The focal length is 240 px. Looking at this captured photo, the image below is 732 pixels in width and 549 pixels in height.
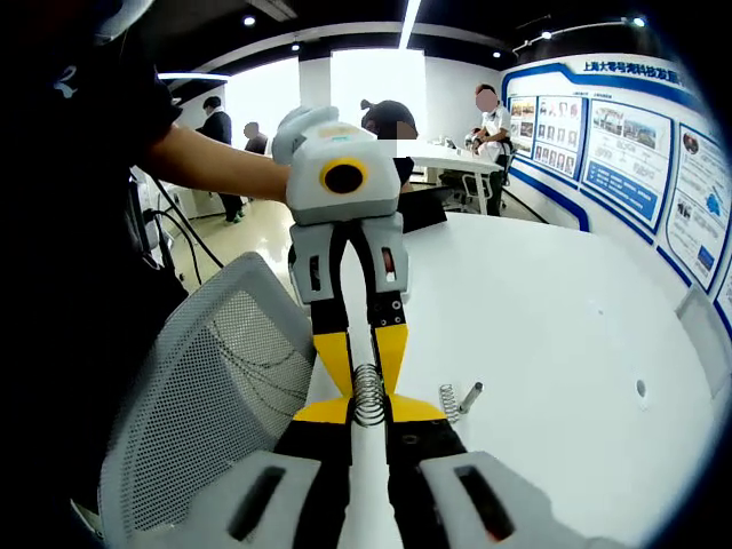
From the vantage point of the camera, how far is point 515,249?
1.831 feet

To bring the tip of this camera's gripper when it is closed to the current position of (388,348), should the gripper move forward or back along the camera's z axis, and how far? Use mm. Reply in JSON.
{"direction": "forward", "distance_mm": 20}

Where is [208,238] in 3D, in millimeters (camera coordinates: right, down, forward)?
(-1973, -542, 2436)

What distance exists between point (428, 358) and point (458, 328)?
7.8 cm

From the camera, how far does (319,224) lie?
0.564ft

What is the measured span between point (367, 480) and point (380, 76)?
474.9 centimetres

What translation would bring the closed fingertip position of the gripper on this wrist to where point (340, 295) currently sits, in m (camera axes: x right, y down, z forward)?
(-0.024, -0.053, 0.038)

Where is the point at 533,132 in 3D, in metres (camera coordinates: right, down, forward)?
(2.413, -2.231, 2.426)

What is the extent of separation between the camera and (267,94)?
320.1 centimetres

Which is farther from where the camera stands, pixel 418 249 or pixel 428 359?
pixel 418 249

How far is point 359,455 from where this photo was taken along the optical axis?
213 millimetres

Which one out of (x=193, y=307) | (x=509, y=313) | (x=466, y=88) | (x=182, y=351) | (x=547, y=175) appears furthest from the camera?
(x=466, y=88)

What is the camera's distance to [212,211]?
9.861 feet

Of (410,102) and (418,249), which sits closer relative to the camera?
(418,249)

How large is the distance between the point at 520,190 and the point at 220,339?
13.831 feet

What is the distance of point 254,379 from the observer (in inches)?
9.99

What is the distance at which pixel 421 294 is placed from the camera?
16.77 inches

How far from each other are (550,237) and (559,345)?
502mm

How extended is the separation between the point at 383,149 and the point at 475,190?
240.6 cm

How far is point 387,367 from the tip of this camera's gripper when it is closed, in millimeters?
20

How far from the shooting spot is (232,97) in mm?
3154

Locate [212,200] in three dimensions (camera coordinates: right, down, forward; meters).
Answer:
(-2.384, -1.239, 2.919)

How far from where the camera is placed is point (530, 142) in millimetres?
2589

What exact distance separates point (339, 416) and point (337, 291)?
0.092m

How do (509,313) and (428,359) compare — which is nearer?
(428,359)

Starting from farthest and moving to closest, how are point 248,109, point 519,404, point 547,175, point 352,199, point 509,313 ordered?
1. point 248,109
2. point 547,175
3. point 509,313
4. point 519,404
5. point 352,199

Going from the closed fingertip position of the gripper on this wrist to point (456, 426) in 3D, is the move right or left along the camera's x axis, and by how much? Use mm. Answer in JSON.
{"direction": "right", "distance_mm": 98}
